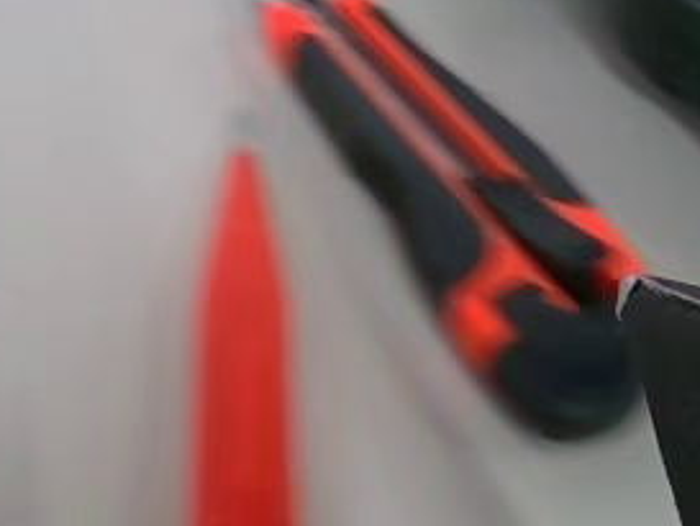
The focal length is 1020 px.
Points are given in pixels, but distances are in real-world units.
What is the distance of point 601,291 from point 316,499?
0.208 feet

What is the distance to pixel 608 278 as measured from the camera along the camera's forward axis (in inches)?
7.18

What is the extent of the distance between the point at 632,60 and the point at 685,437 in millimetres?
168

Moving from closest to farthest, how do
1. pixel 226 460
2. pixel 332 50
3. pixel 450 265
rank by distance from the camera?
pixel 226 460 → pixel 450 265 → pixel 332 50

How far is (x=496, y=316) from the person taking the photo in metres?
0.18

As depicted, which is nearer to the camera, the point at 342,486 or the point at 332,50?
the point at 342,486

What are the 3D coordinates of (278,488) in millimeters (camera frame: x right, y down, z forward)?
(-11, 34, 152)

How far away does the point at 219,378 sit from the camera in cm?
16.3

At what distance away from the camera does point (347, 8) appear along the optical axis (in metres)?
0.24

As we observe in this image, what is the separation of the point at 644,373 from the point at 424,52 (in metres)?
0.14

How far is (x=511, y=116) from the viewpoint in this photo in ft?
0.76

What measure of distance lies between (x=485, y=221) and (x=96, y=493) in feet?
0.28

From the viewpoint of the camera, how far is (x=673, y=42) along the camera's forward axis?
0.23 meters

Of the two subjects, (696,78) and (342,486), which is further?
(696,78)

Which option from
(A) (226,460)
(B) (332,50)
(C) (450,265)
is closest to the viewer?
(A) (226,460)

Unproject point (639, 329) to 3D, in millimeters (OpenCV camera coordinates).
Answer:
(29, 7, 107)

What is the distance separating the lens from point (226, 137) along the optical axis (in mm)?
214

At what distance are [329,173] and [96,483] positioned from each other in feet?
0.28

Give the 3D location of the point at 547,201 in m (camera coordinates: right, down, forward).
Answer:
(0.036, -0.011, 0.192)

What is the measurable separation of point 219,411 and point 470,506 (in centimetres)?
4.1

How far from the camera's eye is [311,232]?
0.20 meters

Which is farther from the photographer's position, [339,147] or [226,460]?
[339,147]

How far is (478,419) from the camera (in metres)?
0.17
